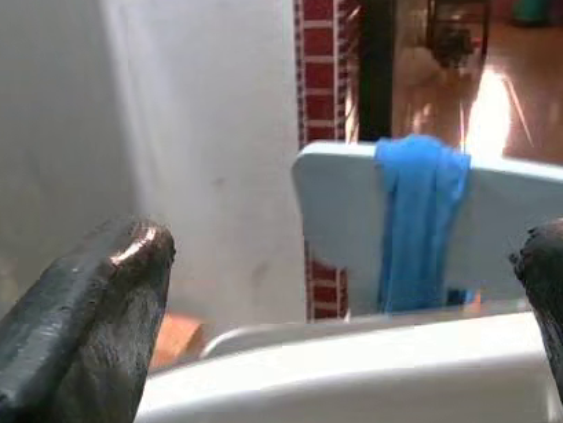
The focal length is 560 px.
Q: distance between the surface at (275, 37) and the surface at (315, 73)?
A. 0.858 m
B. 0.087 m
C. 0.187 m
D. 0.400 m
B
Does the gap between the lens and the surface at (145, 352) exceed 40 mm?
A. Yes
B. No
A
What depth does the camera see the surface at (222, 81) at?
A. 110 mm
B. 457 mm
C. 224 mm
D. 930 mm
D
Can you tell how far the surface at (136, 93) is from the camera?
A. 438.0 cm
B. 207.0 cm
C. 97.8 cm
C
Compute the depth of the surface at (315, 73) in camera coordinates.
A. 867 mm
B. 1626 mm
A
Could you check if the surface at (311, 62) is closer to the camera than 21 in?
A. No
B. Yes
A
